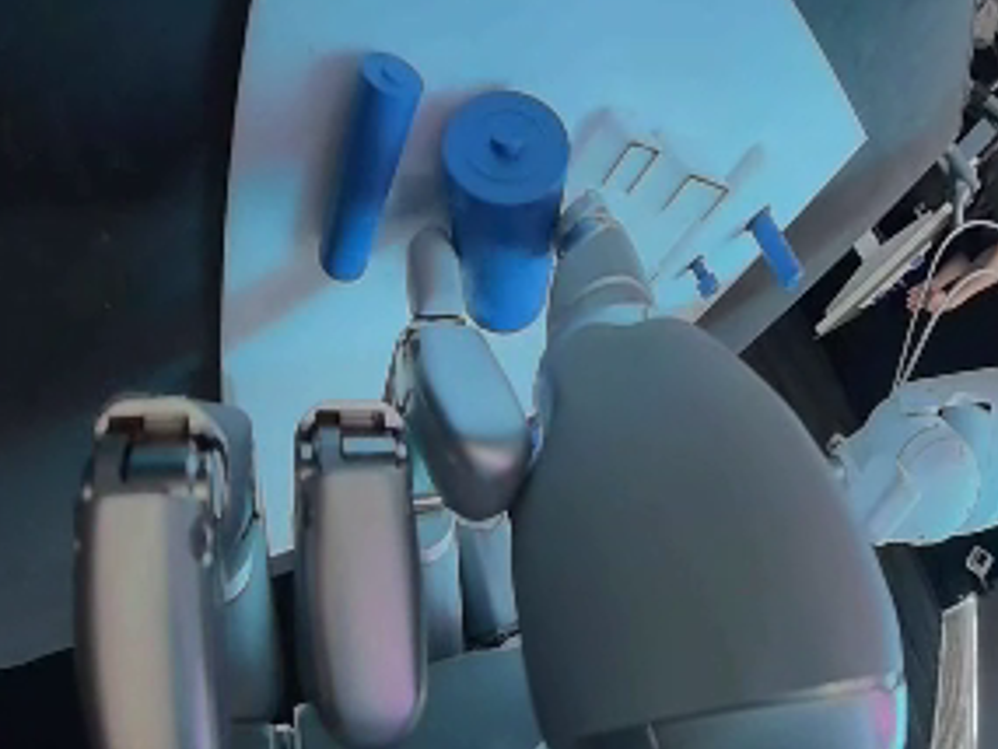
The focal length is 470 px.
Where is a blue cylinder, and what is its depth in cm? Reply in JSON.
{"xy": [386, 99], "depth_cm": 8.8}
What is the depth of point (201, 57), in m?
0.073
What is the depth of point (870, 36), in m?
0.188
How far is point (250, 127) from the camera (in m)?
0.088
